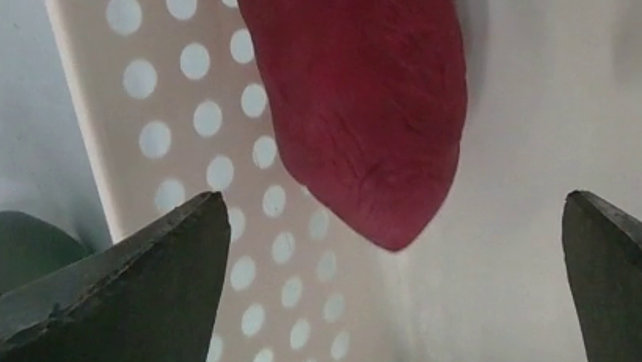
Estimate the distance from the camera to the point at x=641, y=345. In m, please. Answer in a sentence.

Along the camera's viewing axis, the point at x=641, y=345 is 0.099 metres out.

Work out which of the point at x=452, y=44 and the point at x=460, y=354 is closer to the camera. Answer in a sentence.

For the point at x=452, y=44 versus the point at x=460, y=354, closer to the camera is the point at x=452, y=44.

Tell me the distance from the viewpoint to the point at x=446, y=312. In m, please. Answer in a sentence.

In this image, the depth of the point at x=446, y=312 is roughly 0.219 metres.

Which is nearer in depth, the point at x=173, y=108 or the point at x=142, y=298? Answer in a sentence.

Depth-wise, of the point at x=173, y=108 and the point at x=142, y=298, the nearer is the point at x=142, y=298.

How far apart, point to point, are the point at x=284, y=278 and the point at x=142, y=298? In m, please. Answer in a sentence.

Going straight from the point at x=284, y=278 to the point at x=142, y=298 covers 0.104 metres.

